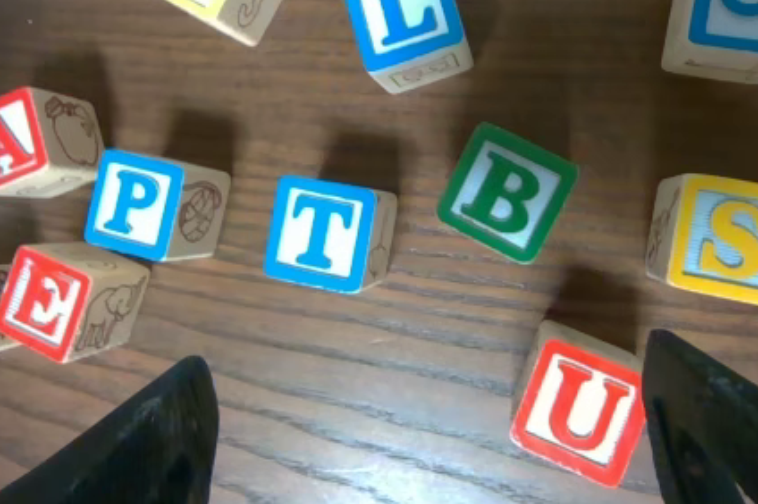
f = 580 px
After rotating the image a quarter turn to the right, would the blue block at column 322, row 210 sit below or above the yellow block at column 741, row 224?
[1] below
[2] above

2

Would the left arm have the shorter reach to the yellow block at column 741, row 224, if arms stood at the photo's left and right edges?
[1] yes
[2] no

2

